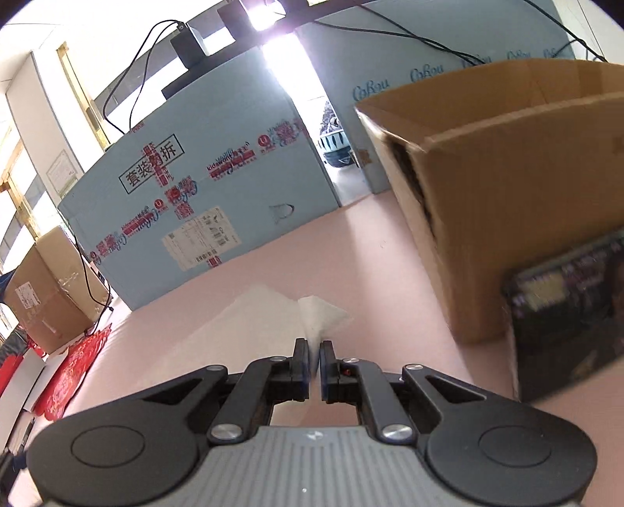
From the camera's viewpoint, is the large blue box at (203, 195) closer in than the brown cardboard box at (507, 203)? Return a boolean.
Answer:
False
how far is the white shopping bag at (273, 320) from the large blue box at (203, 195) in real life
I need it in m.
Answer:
0.26m.
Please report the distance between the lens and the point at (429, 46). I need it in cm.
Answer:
29cm.
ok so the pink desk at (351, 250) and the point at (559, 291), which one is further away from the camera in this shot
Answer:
The pink desk at (351, 250).
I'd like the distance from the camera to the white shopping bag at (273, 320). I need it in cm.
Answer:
27cm.
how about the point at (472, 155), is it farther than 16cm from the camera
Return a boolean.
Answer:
False
